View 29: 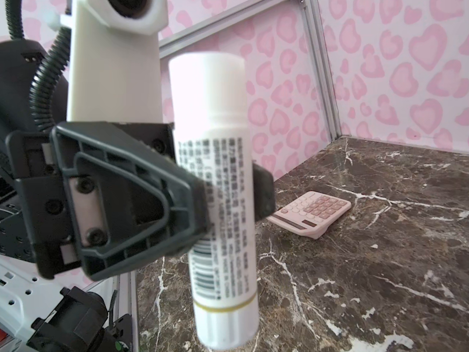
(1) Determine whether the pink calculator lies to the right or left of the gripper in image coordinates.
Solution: Right
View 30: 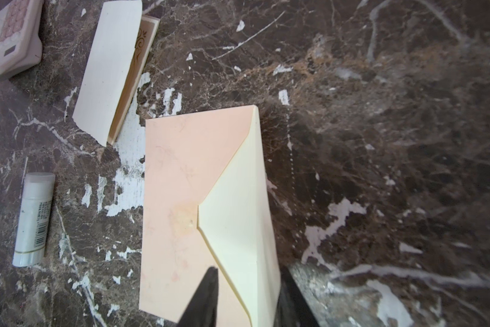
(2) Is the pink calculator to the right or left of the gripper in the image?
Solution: Left
